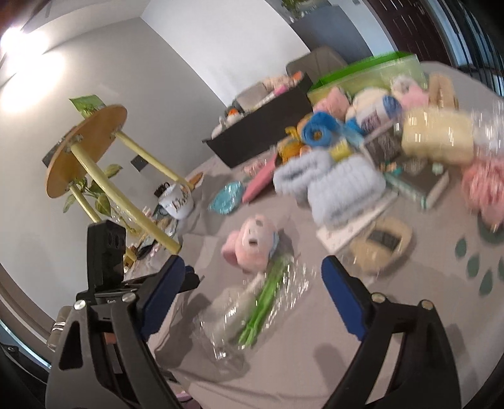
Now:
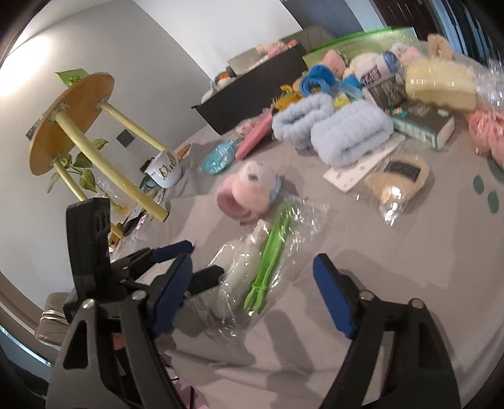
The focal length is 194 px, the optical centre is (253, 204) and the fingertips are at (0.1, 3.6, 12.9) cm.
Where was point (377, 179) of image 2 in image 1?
[360, 246]
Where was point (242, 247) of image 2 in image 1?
[242, 293]
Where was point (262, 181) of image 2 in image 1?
[261, 244]
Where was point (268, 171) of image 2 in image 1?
[267, 231]
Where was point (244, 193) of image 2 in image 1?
[244, 253]
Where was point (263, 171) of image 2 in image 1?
[262, 233]
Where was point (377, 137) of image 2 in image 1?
[368, 198]
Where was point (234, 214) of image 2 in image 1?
[237, 265]
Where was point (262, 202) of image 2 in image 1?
[260, 265]
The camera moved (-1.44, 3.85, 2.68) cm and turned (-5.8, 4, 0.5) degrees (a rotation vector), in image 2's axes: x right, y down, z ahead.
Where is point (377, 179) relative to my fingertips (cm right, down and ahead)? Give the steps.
Match in image 1: (360, 246)
Lens distortion: too large to triangulate
Estimated depth ≈ 12.4 cm
Right of the camera ≈ 9.4 cm
Down from the camera ≈ -1.9 cm
From the fingertips = (right, down, depth) − fingertips = (9.4, -1.9, 12.4) − (0.1, 3.6, 12.9) = (9.3, -5.5, -0.5) cm
Between the fingers? no
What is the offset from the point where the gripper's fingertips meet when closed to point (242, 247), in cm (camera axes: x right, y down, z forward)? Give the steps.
Match in image 1: (242, 293)
Lens distortion: too large to triangulate
Estimated depth ≈ 16.2 cm
Right of the camera = (x − centre x) × depth / focal length = (242 − 253) × 16.2 / 194 = -0.9 cm
Down from the camera = (y − centre y) × depth / focal length = (247 − 204) × 16.2 / 194 = 3.6 cm
From the fingertips = (right, down, depth) − fingertips = (-0.9, 3.6, 16.2) − (0.1, 3.6, 12.9) = (-1.0, 0.0, 3.3) cm
Between the fingers? no
